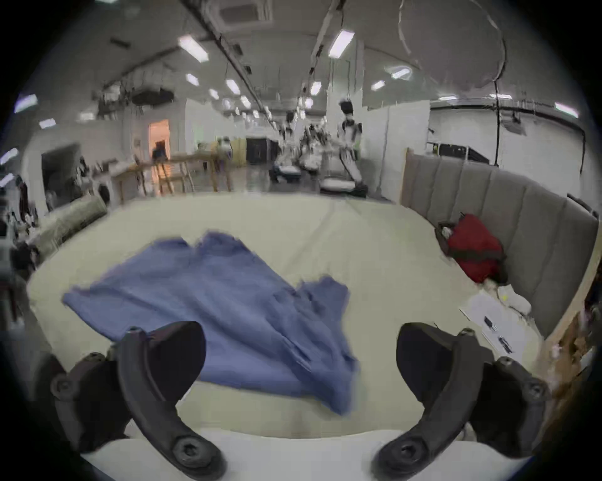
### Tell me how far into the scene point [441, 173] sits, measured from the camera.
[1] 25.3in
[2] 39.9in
[1]

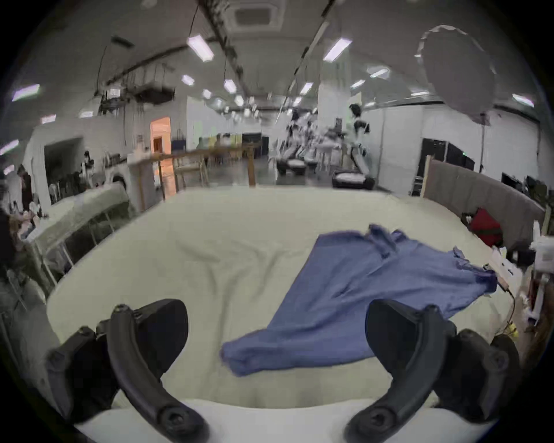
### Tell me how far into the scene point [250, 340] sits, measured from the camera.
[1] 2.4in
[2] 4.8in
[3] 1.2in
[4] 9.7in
[4]

